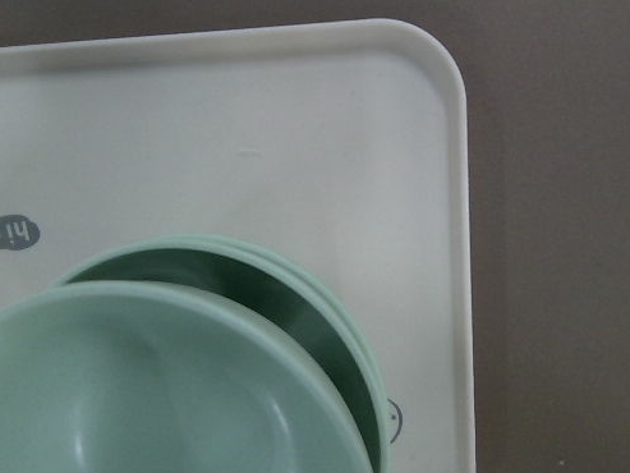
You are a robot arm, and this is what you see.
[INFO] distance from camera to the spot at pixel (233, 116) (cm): 25.1
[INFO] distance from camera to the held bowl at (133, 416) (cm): 21.0
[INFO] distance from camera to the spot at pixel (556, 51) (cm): 23.4
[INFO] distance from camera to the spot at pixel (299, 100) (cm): 24.7
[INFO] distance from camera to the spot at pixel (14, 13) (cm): 25.8
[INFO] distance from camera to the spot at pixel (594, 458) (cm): 25.2
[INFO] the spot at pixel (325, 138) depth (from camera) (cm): 24.7
